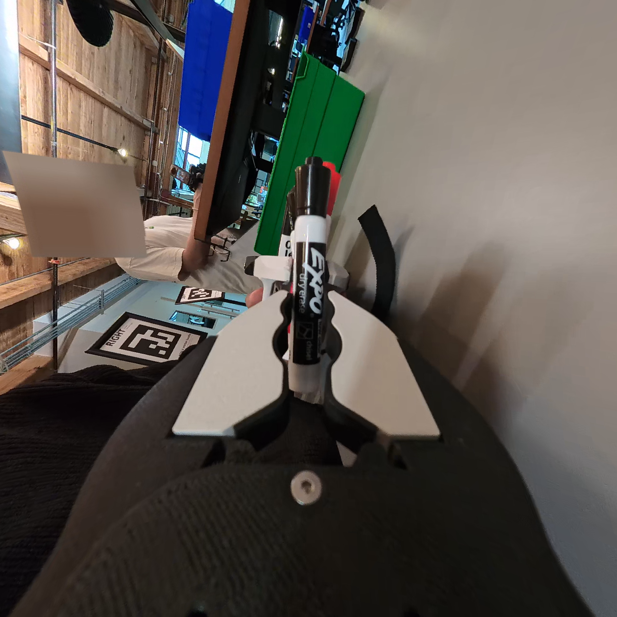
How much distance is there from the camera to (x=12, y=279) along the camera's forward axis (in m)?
3.121

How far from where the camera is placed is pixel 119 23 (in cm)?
374.4

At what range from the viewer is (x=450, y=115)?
0.583 feet

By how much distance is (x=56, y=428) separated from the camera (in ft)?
0.885

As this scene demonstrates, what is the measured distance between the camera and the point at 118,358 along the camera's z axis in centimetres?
80.9

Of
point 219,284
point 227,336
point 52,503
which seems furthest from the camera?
point 219,284

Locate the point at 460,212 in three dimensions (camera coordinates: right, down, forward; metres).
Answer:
(0.086, -0.055, 0.147)

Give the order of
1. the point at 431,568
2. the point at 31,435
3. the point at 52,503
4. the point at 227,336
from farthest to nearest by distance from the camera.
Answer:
the point at 31,435 → the point at 52,503 → the point at 227,336 → the point at 431,568

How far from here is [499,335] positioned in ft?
0.359

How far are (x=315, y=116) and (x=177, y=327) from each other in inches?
35.86

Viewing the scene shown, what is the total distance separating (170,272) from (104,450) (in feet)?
3.437

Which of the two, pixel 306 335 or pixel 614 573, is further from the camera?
pixel 306 335

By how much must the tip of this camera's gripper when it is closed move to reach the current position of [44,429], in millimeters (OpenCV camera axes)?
(-271, 131, 120)

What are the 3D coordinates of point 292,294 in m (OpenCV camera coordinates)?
(-0.008, -0.007, 0.135)

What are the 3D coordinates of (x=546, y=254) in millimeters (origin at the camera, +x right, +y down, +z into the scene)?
(91, -20, 99)

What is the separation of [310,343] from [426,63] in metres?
0.270

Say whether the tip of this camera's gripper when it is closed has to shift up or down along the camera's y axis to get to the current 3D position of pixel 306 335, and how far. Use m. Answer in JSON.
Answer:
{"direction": "down", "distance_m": 0.020}

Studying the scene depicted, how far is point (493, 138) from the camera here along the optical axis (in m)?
0.137

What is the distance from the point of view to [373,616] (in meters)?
0.037

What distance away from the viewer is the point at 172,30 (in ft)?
4.570

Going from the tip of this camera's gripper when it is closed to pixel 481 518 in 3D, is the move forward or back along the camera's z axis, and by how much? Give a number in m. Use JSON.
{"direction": "back", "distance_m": 0.096}

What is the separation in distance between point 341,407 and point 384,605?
1.44 inches

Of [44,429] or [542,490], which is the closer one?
[542,490]

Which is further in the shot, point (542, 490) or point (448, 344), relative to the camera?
point (448, 344)

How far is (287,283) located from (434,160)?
135 mm

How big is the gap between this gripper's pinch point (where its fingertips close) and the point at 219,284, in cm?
106.4

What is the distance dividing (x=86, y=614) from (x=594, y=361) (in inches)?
5.09
